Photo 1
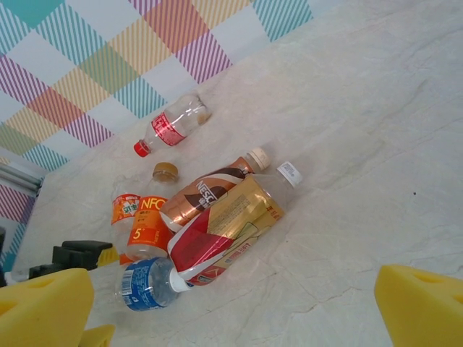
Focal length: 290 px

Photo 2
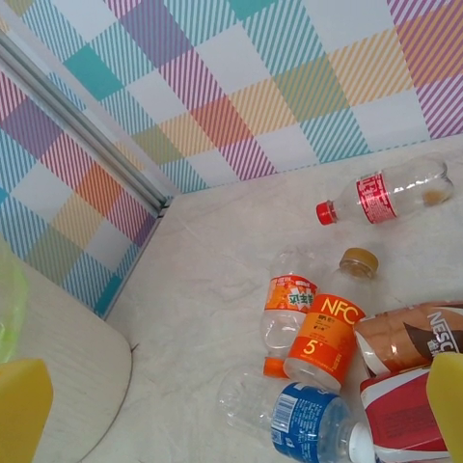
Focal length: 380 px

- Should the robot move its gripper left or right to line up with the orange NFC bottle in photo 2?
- Right.
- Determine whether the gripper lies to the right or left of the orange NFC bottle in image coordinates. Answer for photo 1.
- Right.
